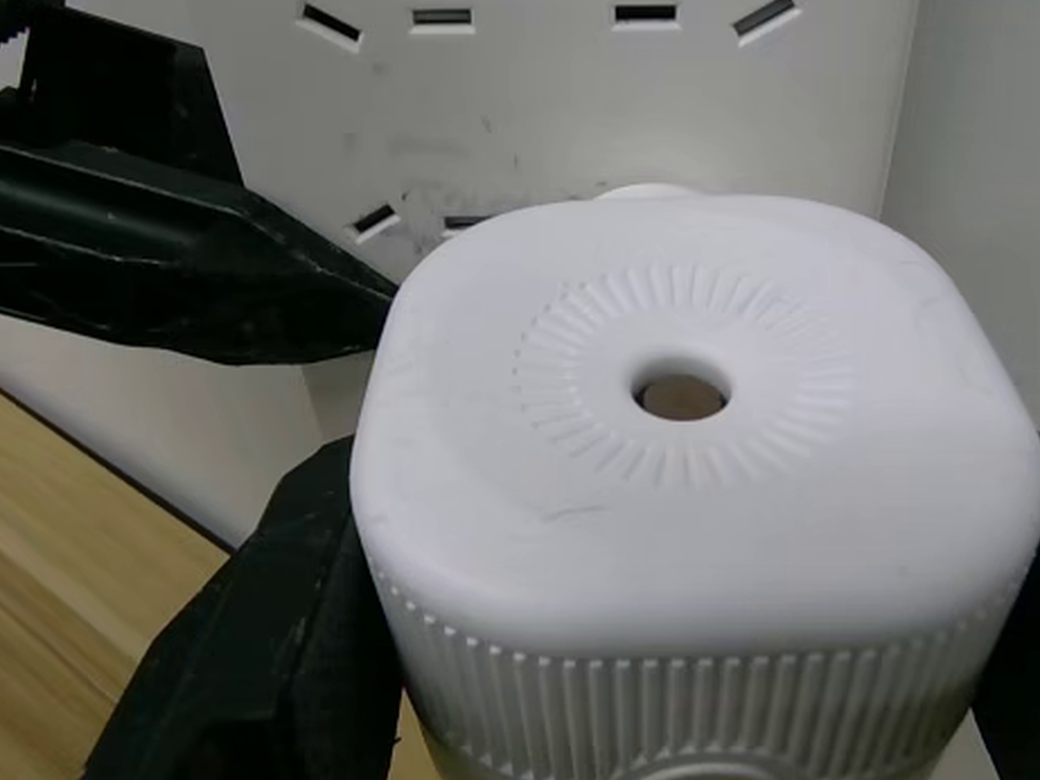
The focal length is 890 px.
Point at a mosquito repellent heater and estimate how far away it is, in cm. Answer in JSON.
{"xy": [700, 463], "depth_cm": 6.9}
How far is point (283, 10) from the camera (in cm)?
10.9
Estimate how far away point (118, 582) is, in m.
0.38
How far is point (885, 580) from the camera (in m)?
0.06
